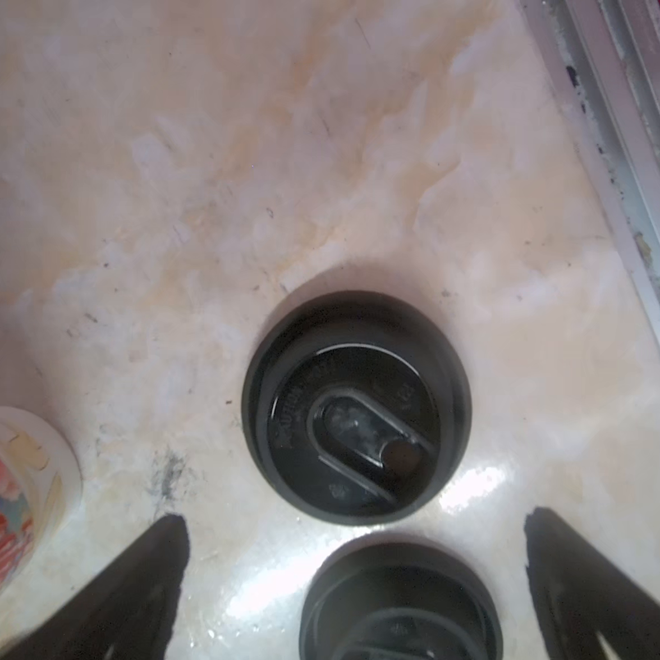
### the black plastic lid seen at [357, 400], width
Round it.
8cm

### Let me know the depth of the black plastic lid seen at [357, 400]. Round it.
14cm

